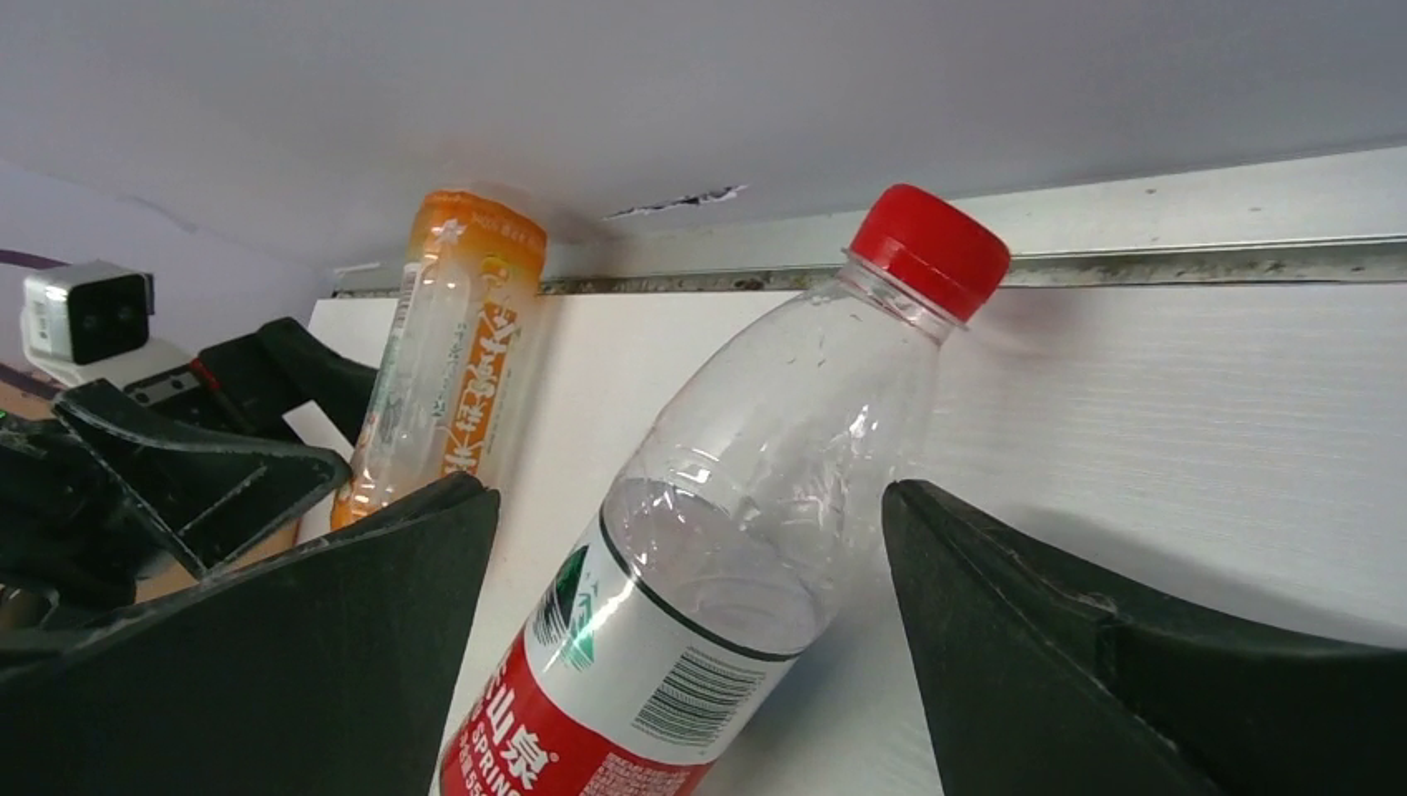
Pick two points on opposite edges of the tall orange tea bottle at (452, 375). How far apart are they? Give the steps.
Actual span ≈ 5.5 cm
Edge pixels: (384, 356), (504, 390)
Span in the image = √((504 - 384)² + (390 - 356)²) = 125 px
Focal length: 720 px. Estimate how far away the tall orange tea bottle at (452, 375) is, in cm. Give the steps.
Depth = focal length · actual span / span in the image = 720 · 5.5 / 125 = 31.7 cm
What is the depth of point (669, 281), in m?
0.297
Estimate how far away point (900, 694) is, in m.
0.171
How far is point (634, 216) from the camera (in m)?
0.302
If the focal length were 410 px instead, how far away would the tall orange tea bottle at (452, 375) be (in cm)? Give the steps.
Depth = focal length · actual span / span in the image = 410 · 5.5 / 125 = 18.0 cm
